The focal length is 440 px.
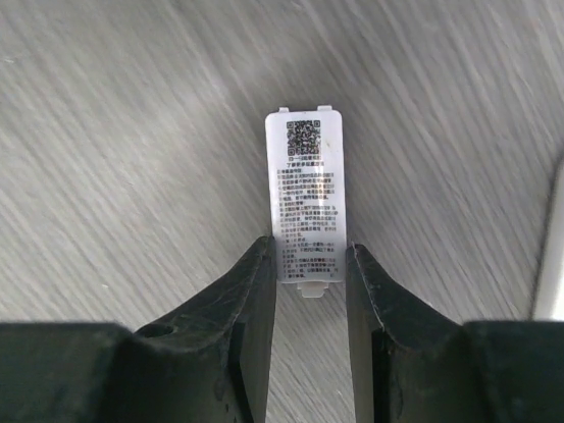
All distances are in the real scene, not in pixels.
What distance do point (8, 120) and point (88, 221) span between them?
0.126ft

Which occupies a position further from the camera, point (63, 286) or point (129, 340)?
point (63, 286)

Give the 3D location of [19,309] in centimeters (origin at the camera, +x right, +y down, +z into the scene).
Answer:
(-8.9, 3.4, 15.9)

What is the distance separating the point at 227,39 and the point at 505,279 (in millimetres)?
129

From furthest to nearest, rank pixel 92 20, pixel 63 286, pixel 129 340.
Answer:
pixel 63 286, pixel 92 20, pixel 129 340

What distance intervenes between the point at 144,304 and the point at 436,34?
133mm

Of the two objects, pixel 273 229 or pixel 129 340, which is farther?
pixel 273 229

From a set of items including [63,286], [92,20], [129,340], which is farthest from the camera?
[63,286]

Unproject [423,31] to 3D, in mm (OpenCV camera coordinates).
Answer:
(45, -57, 135)

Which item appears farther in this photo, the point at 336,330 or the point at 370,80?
the point at 336,330

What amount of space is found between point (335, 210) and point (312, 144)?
2.2 cm

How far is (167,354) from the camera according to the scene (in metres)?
0.04

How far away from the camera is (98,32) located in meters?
0.14

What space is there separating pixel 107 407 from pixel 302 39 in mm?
122

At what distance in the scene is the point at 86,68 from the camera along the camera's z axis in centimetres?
13.8

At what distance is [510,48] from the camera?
136 millimetres

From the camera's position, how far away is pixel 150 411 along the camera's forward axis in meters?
0.05

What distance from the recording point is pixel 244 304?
9.1cm

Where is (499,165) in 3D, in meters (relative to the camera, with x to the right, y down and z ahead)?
(0.075, -0.016, 0.146)

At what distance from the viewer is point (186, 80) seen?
13.9cm

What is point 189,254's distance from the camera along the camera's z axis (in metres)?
0.15

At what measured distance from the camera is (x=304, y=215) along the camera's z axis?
0.14 m
